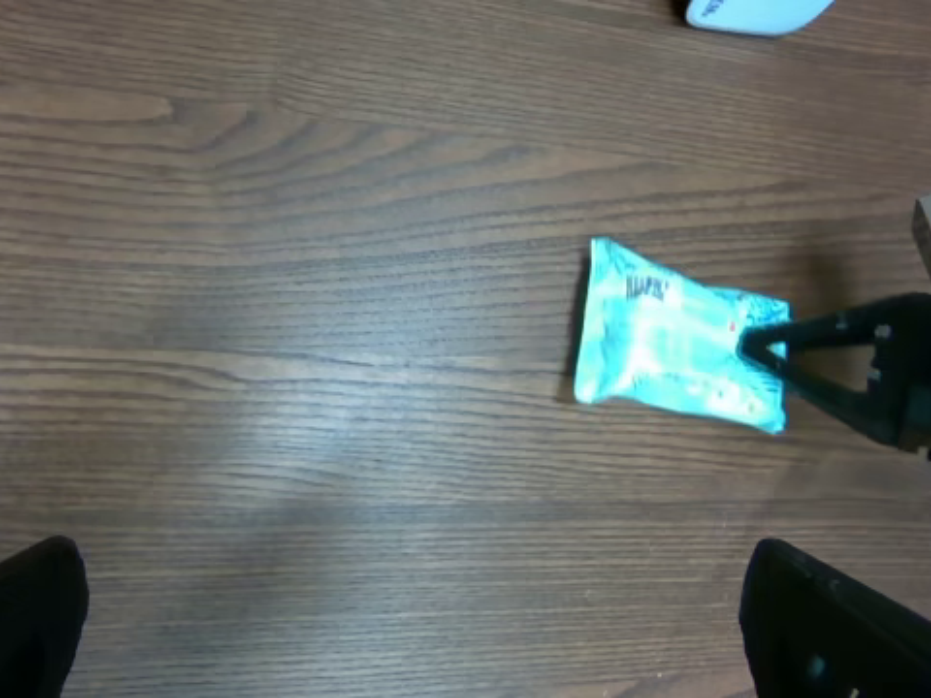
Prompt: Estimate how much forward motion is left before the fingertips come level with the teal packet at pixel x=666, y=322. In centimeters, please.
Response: about 23.8 cm

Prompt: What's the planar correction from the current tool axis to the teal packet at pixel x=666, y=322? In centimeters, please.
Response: right: 14.0 cm, down: 6.2 cm

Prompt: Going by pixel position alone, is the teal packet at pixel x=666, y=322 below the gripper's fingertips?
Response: no

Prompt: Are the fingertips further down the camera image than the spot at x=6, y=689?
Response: no

